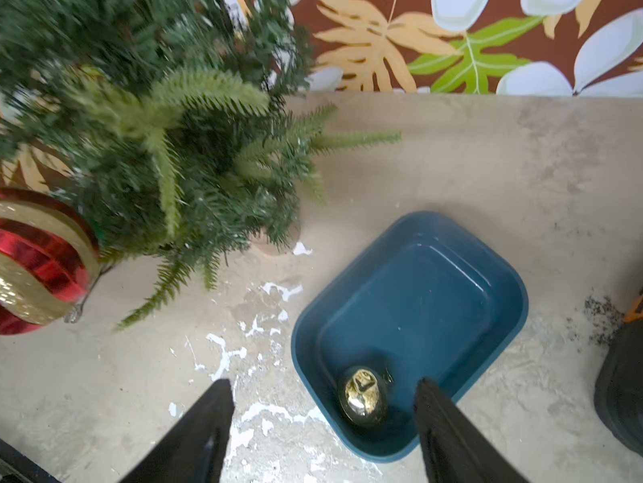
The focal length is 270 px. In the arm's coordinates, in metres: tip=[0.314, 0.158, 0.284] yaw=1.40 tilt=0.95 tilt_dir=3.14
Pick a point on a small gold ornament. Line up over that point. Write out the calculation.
Small gold ornament: pixel (363, 397)
Spot straight below the gripper: (367, 391)
Gap right in the picture ≈ -0.004 m
Gap up in the picture ≈ -0.005 m
Picture right, in the arm's axes = (cos(yaw), sin(yaw)) = (cos(1.40), sin(1.40)) = (0.170, 0.985)
Picture up, in the arm's axes = (-sin(yaw), cos(yaw)) = (-0.985, 0.170)
Move = gap right × picture right + gap up × picture up = -0.004 × (0.170, 0.985) + (-0.005) × (-0.985, 0.170) = (0.004, -0.005) m
Target = tip + move = (0.314, 0.158) + (0.004, -0.005) = (0.318, 0.153) m
Length of the move = √(0.004² + (-0.005)²) = 0.006 m
Already lined up (within 0.02 m)? 0.006 < 0.02, so yes
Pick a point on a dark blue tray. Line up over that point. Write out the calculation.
Dark blue tray: pixel (417, 292)
Spot straight below the gripper: (367, 391)
Gap right in the picture ≈ 0.069 m
Gap up in the picture ≈ 0.110 m
Picture right, in the arm's axes = (cos(yaw), sin(yaw)) = (cos(1.40), sin(1.40)) = (0.170, 0.985)
Picture up, in the arm's axes = (-sin(yaw), cos(yaw)) = (-0.985, 0.170)
Move = gap right × picture right + gap up × picture up = 0.069 × (0.170, 0.985) + 0.110 × (-0.985, 0.170) = (-0.097, 0.087) m
Target = tip + move = (0.314, 0.158) + (-0.097, 0.087) = (0.217, 0.245) m
Length of the move = √((-0.097)² + 0.087²) = 0.130 m
Already lined up (within 0.02 m)? 0.130 ≥ 0.02, so no
